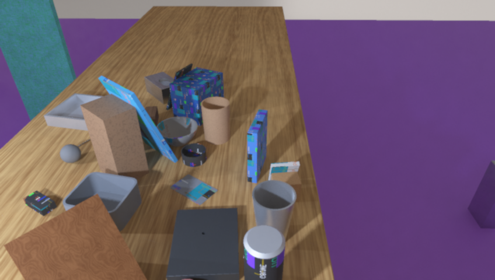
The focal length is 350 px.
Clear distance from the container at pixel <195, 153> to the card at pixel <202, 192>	27mm
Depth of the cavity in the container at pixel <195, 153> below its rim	23mm
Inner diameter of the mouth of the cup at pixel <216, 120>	61mm
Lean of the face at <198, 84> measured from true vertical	90 deg
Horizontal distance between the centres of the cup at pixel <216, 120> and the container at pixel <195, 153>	101mm
